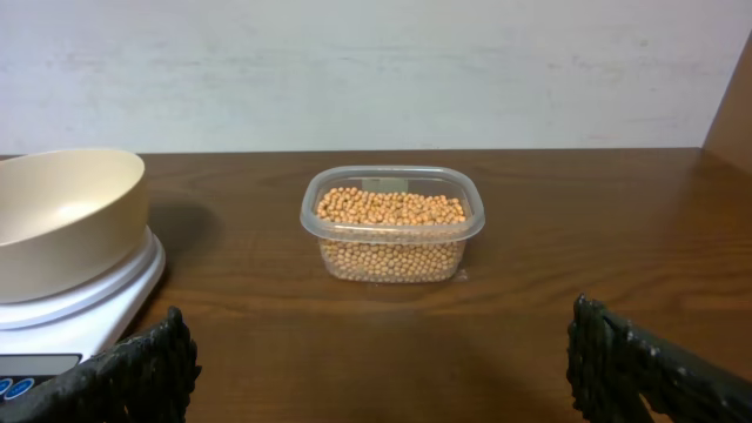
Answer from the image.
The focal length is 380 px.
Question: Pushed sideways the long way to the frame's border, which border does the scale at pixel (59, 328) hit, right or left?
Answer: Right.

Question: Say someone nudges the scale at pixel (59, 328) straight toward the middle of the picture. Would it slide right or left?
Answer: Right.

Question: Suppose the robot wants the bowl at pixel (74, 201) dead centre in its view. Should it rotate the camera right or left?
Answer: Left.

